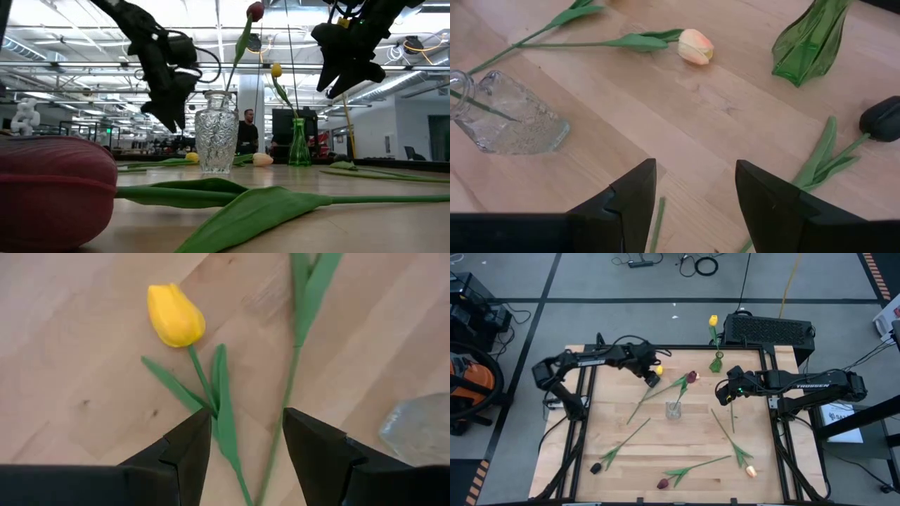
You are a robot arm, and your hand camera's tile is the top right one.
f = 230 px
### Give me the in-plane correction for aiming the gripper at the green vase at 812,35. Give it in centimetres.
Roughly 11.5 centimeters to the right and 6.3 centimeters up.

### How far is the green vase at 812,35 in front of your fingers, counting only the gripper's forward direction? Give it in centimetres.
About 12.8 centimeters along the axis.

